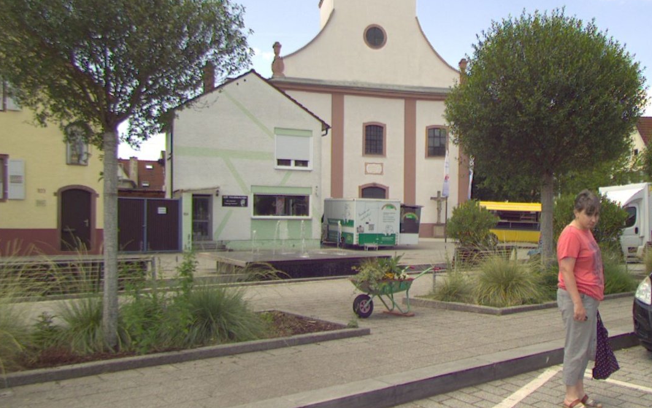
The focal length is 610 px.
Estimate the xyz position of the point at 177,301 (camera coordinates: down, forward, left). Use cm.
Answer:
(92, 613, 145)

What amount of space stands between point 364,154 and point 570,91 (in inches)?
1513

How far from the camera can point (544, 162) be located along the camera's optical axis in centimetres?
990

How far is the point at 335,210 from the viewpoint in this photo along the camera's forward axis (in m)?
32.5

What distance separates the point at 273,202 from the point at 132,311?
2341 cm

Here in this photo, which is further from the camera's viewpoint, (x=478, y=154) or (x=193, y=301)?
(x=478, y=154)

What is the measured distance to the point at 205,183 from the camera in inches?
1112

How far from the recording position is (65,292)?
624 centimetres

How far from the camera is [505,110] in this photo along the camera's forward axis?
9.90 m

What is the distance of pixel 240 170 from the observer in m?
28.9

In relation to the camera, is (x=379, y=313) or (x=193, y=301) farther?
(x=379, y=313)

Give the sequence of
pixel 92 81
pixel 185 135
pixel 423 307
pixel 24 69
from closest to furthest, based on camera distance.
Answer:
pixel 24 69
pixel 92 81
pixel 423 307
pixel 185 135

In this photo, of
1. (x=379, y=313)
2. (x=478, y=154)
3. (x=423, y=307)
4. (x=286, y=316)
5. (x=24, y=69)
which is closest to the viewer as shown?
(x=24, y=69)

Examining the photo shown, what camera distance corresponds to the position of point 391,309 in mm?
8483

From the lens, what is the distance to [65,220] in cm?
2378

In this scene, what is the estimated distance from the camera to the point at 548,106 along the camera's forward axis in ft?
30.3

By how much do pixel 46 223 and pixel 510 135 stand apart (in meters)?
19.0

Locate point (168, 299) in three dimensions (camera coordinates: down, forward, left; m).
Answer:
(0.93, 6.35, 1.58)

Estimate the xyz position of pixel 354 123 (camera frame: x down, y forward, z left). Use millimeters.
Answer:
(-6023, 47716, -2289)

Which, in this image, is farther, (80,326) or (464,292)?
(464,292)

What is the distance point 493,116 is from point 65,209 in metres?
19.0

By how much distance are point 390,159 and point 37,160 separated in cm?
2951

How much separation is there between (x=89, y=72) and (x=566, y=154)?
7.37 metres
